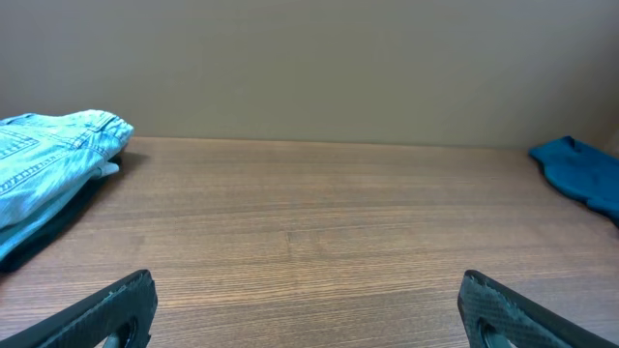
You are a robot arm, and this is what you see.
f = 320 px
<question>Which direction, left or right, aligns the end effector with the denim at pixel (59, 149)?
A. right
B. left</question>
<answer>B</answer>
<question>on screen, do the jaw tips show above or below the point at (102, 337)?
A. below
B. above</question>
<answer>B</answer>
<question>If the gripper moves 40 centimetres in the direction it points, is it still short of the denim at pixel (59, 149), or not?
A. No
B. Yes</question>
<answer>A</answer>
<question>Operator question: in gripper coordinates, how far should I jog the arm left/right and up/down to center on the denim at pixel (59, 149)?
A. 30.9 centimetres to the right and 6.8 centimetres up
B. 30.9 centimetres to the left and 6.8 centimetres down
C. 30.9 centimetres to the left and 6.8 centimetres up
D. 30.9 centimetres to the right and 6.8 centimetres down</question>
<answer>B</answer>
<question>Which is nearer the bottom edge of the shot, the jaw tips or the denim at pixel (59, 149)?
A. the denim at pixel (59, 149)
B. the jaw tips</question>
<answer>B</answer>
